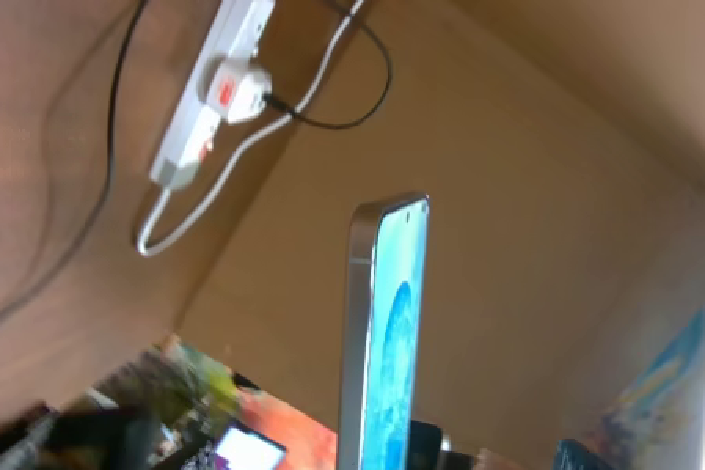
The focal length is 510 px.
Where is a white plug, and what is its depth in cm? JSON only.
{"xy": [241, 80], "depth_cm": 43.6}
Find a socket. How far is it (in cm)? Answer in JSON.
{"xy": [237, 24], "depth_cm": 42.6}
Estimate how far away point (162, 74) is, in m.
0.415
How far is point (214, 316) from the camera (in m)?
0.981
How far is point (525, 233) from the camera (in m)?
0.891
